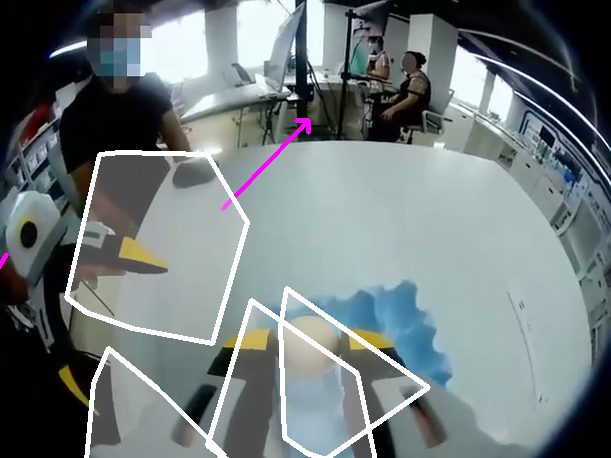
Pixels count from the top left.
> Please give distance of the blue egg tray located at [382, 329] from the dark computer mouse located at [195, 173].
Roughly 14.9 in.
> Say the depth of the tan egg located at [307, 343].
3.9 in or so.
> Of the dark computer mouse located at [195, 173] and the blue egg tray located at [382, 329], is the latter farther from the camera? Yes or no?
no
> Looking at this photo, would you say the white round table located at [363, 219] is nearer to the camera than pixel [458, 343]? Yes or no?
no
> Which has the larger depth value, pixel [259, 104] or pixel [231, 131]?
I'd go with pixel [231, 131].
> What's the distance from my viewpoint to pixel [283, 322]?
Looks like 6.3 in.
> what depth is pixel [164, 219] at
10.7 in, roughly.
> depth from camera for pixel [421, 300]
Approximately 7.7 in.
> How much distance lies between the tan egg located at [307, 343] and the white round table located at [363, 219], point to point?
It's about 8.3 in.
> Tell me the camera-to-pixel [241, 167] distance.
Depth: 14.4 in.
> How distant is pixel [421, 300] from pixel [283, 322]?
Around 6.2 in.
